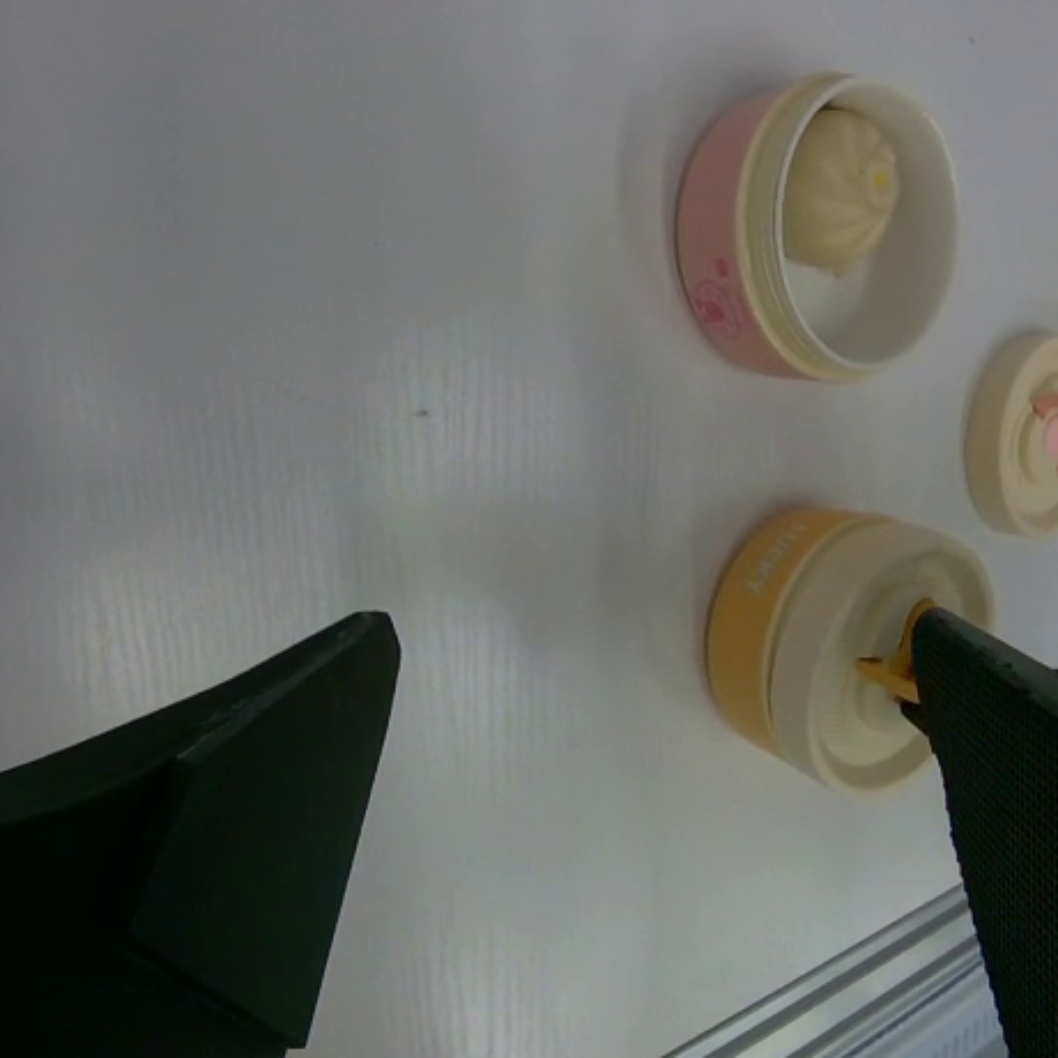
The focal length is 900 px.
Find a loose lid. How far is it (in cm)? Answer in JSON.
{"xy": [1036, 431], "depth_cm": 49.6}
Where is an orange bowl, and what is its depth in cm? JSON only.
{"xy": [762, 631], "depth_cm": 36.0}
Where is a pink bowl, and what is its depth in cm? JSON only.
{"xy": [727, 251], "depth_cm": 32.2}
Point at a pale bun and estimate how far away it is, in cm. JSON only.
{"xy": [840, 175], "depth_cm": 33.4}
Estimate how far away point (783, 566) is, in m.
0.37
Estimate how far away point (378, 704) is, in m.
0.14
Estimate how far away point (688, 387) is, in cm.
36.5
